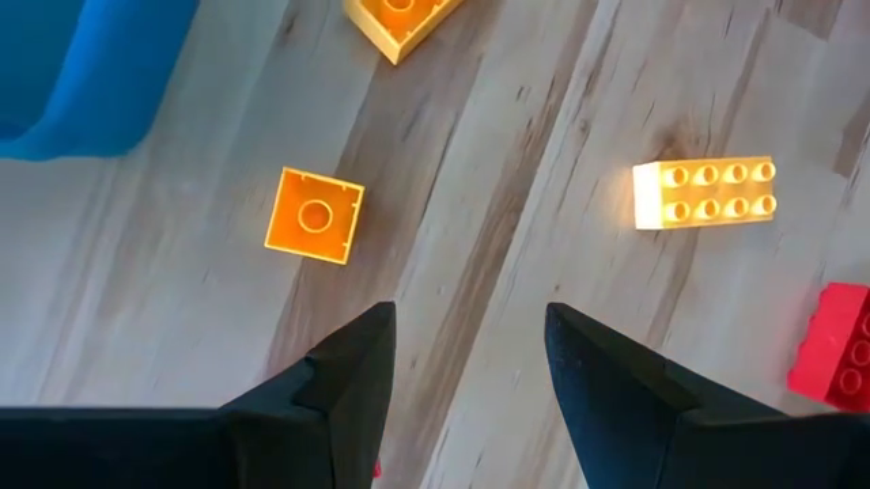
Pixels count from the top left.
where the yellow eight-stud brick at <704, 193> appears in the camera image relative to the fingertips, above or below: above
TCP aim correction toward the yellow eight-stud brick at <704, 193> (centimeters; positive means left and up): [-12, 1]
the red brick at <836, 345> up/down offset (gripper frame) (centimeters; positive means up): -7
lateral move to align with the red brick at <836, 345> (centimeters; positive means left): -20
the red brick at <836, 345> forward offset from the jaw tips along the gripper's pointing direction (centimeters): 10
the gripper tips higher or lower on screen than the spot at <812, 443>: higher
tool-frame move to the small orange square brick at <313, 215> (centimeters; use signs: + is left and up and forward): [6, 1, 7]
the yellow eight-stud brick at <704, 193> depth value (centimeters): 21
